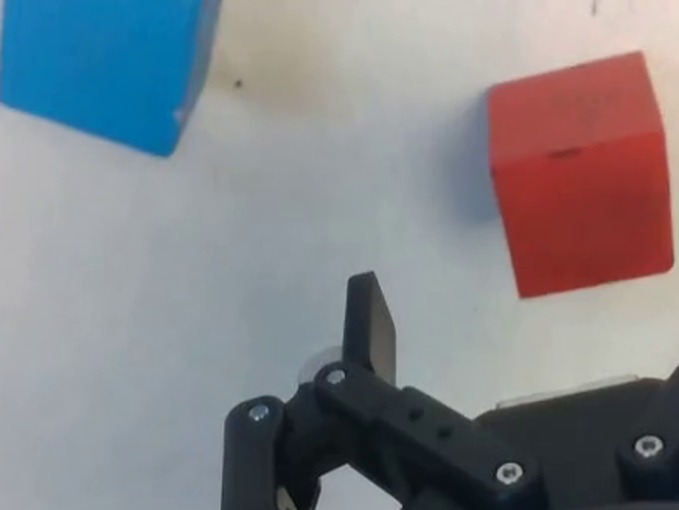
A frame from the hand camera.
Operator: is the red cube located at (577, 134) narrow enough for a gripper opening of 2 cm?
Robot: no
Operator: To bring the blue cube located at (107, 64) to the red cube located at (577, 134), is the motion to the right or to the left in the image?
Robot: right
